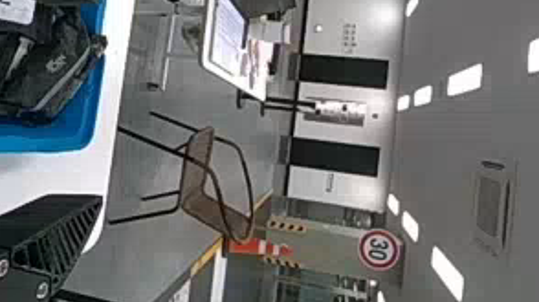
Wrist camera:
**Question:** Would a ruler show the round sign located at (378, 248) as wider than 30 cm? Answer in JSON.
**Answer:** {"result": true}

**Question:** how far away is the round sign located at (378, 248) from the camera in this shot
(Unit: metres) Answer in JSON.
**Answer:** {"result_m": 4.539}

